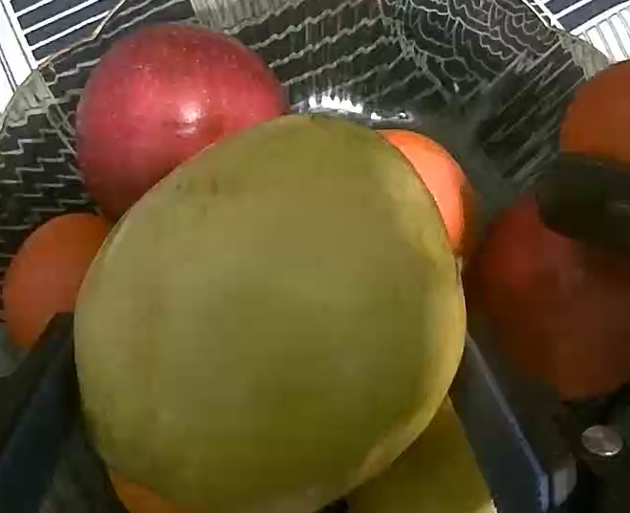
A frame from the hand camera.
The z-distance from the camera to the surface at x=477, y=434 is 10 cm.
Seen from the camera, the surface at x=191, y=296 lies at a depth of 8 cm.
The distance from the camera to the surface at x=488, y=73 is 23 cm.
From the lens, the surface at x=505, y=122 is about 23 cm away.
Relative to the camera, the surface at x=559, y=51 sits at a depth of 20 cm.
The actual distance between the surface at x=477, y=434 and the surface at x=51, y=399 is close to 7 cm.
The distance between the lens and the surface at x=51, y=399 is 9 cm.
